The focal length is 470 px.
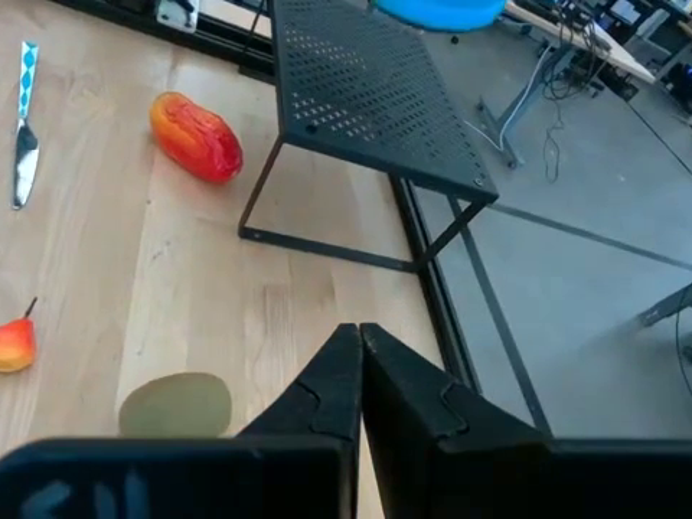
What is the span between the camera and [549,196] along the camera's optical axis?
2972 millimetres

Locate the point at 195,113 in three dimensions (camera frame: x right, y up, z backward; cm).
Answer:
(-15.1, 14.7, -45.6)

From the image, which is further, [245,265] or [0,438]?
[245,265]

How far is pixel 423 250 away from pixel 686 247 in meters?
3.730

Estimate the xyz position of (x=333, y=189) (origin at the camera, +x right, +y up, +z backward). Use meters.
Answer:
(-0.016, 0.084, -0.562)

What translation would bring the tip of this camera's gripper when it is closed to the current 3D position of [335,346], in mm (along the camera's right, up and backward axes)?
(-4, 2, 20)

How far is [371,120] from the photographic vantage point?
42.4cm

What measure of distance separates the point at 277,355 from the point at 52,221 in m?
0.216

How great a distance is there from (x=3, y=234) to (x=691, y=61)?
679.3 centimetres

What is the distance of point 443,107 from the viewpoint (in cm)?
51.4

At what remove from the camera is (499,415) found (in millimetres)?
65

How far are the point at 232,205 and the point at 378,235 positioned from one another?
0.174 meters

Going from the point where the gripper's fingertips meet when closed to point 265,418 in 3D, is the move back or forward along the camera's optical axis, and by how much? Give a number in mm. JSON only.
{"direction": "back", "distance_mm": 47}

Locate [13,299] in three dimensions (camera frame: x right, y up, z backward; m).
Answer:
(-0.237, -0.028, -0.312)

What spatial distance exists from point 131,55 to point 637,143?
5105 millimetres

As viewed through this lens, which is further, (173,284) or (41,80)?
(41,80)

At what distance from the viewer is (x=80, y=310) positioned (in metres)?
0.330

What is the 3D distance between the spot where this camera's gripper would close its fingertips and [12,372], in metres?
0.285

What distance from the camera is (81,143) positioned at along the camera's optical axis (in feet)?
1.397

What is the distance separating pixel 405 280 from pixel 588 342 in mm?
1993

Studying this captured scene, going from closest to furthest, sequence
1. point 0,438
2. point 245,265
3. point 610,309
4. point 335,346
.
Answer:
point 335,346 → point 0,438 → point 245,265 → point 610,309

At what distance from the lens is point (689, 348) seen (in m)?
2.574

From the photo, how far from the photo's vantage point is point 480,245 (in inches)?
89.25

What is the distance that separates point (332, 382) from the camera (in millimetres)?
73

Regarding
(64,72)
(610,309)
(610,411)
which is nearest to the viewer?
(64,72)

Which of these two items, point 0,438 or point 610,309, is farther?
point 610,309

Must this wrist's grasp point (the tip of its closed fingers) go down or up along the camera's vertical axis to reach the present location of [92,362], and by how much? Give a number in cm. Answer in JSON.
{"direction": "down", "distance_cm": 5.3}
